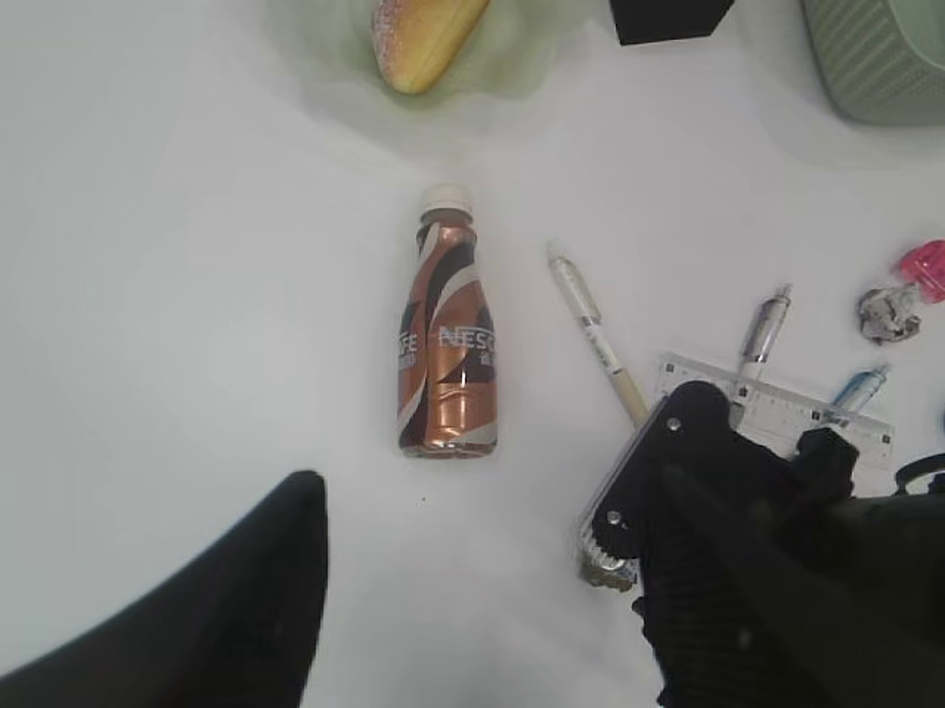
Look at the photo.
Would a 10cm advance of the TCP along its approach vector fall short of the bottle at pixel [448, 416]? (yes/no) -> yes
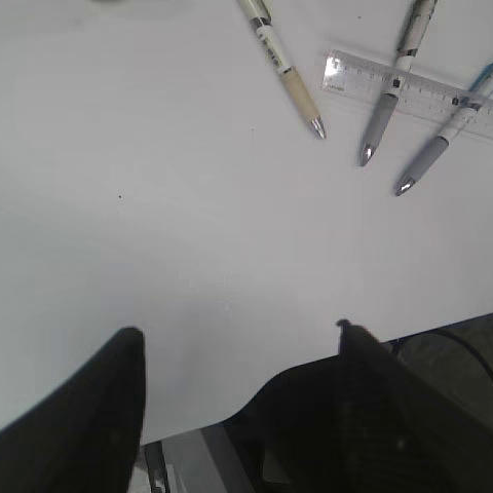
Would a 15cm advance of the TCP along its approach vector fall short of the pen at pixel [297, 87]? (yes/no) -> yes
